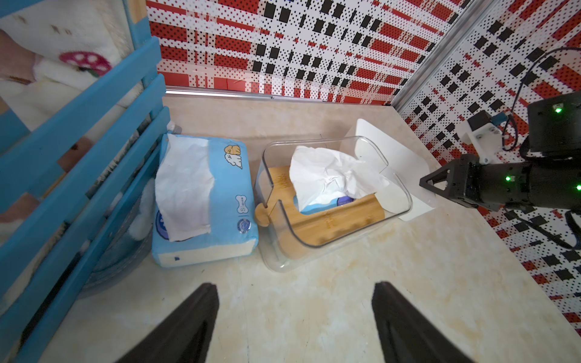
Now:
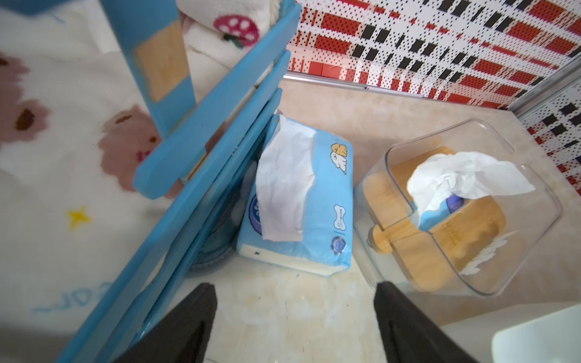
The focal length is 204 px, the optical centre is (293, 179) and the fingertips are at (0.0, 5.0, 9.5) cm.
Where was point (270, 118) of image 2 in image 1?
[160, 136]
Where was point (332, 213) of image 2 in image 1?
[234, 202]
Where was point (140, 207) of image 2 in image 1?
out of view
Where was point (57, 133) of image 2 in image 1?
out of view
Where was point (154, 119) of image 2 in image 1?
out of view
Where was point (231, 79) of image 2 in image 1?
[72, 107]
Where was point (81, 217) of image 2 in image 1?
out of view
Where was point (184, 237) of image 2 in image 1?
[57, 255]
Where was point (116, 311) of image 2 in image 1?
out of view
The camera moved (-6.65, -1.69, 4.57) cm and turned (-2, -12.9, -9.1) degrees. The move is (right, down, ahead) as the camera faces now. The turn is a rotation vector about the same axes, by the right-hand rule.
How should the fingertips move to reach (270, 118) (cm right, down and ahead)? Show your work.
Same point in image 1: (160, 136)
Lens distortion: small
Corrected for the turn = (160, 136) rotated by (2, 12.9, 9.1) degrees = (225, 118)
Parallax in x = 225 - 270 = -45 px
Pixels from centre = 225 - 293 = -68 px
Depth = (focal length × move right - pixels from centre × move ahead) / parallax = (204 × (-6.65) - (-68) × 4.57) / (-45) = (-1356.6 - (-310.76)) / (-45) = -1045.84 / (-45) = 23.2 cm
Right of the camera ≈ -2.6 cm
Down from the camera ≈ -6.6 cm
From the fingertips = (right, down, depth) - fingertips = (-2.6, -6.6, 23.2) - (0.0, 5.0, 9.5) = (-2.6, -11.6, 13.7) cm
Is that point where the fingertips would close? no
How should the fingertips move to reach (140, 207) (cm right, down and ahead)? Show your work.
Same point in image 1: out of view, so can't triangulate
Estimated depth ≈ 11.7 cm
Right of the camera = (x - centre x) × depth / focal length = (140 - 293) × 11.7 / 204 = -8.8 cm
Down from the camera = (y - centre y) × depth / focal length = (207 - 179) × 11.7 / 204 = 1.6 cm
From the fingertips = (right, down, depth) - fingertips = (-8.8, 1.6, 11.7) - (0.0, 5.0, 9.5) = (-8.8, -3.4, 2.2) cm
Is that point where the fingertips would close? no
